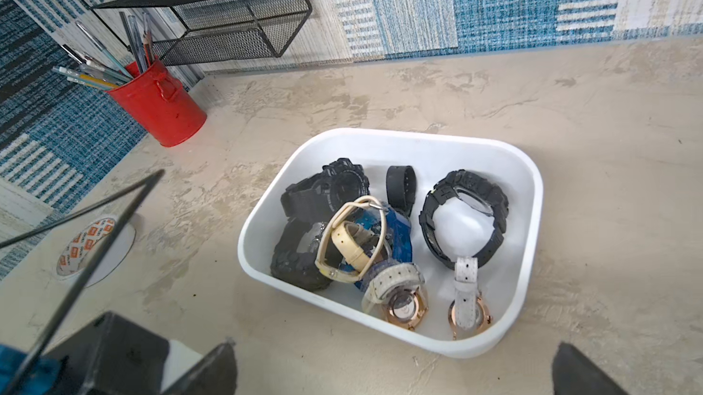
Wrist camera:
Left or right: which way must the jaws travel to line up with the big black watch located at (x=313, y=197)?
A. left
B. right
A.
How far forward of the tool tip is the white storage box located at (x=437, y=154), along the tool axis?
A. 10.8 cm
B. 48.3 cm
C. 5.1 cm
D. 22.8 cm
D.
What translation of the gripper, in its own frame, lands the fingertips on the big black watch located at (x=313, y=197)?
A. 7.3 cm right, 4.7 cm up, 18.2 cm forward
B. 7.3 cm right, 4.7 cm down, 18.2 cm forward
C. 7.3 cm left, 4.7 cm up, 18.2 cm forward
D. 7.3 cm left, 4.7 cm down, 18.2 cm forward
D.
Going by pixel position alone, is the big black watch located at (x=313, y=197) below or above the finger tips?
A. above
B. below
A.
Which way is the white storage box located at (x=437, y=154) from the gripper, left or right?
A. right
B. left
A.
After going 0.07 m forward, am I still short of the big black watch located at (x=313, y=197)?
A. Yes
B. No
A.
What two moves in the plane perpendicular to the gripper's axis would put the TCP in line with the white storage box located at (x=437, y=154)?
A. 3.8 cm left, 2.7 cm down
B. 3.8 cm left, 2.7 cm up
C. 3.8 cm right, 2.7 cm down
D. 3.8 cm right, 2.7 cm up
C.
